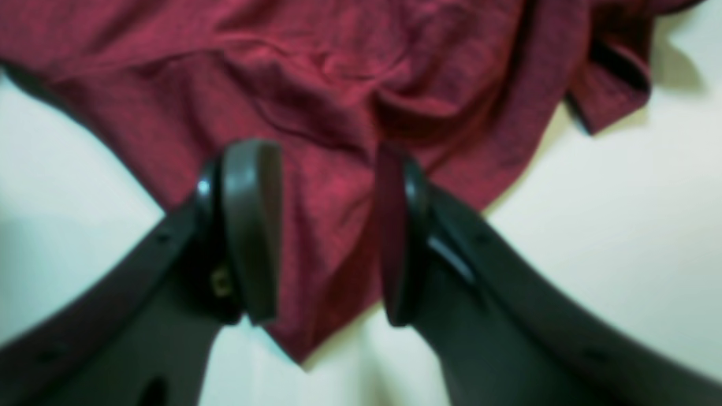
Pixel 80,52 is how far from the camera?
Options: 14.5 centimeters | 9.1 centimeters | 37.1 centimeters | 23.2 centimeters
14.5 centimeters
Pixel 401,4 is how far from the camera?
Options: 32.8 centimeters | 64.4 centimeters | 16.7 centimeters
16.7 centimeters
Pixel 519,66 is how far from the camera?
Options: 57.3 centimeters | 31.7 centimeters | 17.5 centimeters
17.5 centimeters
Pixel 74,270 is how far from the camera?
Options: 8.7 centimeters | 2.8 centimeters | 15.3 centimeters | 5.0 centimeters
15.3 centimeters
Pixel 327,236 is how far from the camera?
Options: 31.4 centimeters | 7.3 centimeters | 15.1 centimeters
15.1 centimeters
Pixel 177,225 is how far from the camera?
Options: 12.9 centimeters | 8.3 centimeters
8.3 centimeters
